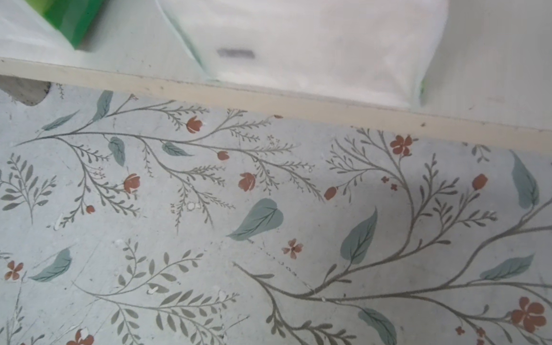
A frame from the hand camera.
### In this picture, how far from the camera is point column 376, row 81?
114 millimetres

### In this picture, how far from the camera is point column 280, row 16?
103 millimetres

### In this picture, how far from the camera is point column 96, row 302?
198 millimetres

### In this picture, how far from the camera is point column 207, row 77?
145 millimetres

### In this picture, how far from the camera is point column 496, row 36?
131 millimetres

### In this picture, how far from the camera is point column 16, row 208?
235 millimetres

